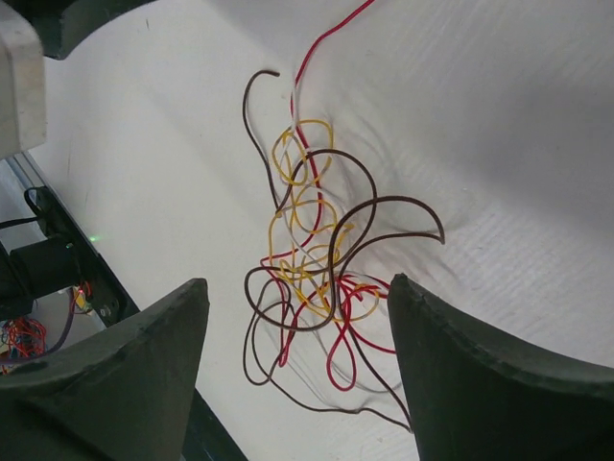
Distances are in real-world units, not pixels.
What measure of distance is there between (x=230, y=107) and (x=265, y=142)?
3.5 cm

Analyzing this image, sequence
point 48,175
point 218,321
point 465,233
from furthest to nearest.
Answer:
point 48,175, point 218,321, point 465,233

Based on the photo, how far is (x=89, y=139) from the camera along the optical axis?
39.7 cm

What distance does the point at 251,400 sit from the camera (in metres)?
0.352

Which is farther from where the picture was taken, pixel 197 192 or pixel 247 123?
pixel 197 192

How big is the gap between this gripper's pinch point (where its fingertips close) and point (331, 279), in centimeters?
9.6

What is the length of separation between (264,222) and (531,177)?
0.161 metres

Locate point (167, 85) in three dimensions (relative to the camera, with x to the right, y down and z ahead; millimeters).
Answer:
(-101, -104, 296)

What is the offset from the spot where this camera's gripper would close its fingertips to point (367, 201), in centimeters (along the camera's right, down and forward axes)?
(3.6, -3.4, 7.0)

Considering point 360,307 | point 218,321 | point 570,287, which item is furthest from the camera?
point 218,321

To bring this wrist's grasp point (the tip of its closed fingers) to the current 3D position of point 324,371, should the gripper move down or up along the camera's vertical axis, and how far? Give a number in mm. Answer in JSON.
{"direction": "down", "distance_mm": 78}

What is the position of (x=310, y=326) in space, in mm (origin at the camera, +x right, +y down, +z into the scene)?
(2, 64, 277)

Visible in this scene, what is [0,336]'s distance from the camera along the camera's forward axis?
29.30 inches

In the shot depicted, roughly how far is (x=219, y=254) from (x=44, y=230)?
34.8 cm

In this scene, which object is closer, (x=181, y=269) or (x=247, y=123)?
(x=247, y=123)

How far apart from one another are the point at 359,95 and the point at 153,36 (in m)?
0.173

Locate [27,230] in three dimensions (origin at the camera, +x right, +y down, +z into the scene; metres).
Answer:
(-0.402, -0.001, 0.583)

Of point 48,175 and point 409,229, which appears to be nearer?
point 409,229

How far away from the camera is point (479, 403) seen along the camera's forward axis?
7.4cm

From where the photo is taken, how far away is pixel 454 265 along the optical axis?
20.1 cm

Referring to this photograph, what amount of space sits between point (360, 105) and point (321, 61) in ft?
0.103

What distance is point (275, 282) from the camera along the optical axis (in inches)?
11.24

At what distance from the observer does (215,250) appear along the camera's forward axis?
1.044 feet

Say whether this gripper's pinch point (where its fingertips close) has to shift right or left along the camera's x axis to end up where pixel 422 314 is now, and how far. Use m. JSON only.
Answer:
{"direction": "right", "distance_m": 0.034}

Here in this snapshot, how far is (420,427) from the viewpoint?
0.110 metres

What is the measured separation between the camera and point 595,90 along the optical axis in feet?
0.483

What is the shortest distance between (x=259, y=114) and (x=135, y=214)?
0.643 ft
